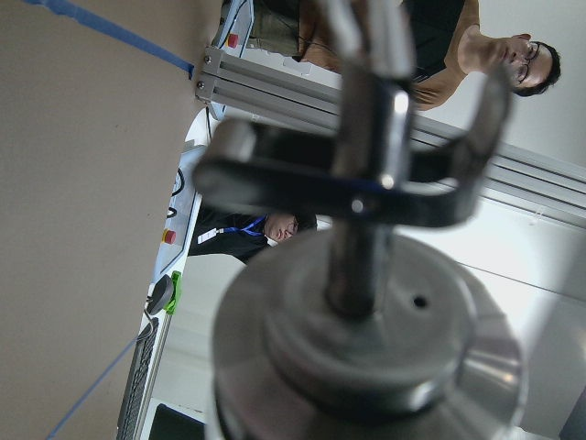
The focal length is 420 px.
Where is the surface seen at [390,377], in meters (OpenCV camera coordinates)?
(0.024, 0.040, 0.107)

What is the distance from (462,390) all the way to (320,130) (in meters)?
0.46

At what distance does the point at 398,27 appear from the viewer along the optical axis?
10.0 centimetres

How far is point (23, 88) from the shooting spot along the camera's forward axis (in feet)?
0.80

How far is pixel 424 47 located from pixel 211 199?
3.955 feet

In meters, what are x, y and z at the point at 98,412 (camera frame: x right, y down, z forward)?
(-0.265, 0.263, 0.572)

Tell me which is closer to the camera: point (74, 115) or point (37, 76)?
point (37, 76)

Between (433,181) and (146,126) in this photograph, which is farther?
(146,126)

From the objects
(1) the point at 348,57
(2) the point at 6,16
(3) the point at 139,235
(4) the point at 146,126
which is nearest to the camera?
(1) the point at 348,57

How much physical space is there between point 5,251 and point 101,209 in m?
0.12

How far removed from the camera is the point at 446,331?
0.12m

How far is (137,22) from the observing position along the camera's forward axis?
353mm

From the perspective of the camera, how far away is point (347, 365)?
10.9cm

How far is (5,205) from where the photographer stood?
25.9 cm

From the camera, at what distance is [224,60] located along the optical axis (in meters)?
0.54

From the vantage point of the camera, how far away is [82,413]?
1.679 ft

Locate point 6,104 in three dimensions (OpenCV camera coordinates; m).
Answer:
(-0.159, -0.063, 0.233)

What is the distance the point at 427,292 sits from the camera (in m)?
0.13

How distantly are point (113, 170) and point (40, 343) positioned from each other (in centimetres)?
16.1

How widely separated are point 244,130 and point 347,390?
0.07 meters

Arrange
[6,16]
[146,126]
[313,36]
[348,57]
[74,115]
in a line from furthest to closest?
[313,36] > [146,126] > [74,115] > [6,16] > [348,57]

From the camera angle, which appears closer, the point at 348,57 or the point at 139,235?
the point at 348,57
